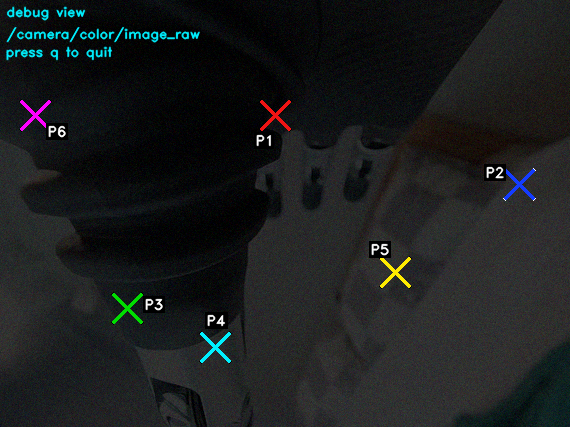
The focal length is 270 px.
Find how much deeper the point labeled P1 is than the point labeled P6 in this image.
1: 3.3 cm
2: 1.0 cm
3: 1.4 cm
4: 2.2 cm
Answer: 1
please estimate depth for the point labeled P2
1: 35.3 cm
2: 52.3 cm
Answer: 1
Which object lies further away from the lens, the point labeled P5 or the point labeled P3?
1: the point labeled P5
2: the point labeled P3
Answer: 1
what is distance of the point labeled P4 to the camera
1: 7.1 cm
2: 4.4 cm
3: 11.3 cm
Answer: 1
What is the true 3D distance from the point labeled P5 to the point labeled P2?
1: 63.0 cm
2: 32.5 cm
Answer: 2
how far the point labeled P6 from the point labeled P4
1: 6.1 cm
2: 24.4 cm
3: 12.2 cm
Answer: 1
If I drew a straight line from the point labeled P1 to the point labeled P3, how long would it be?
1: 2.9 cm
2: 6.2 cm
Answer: 2
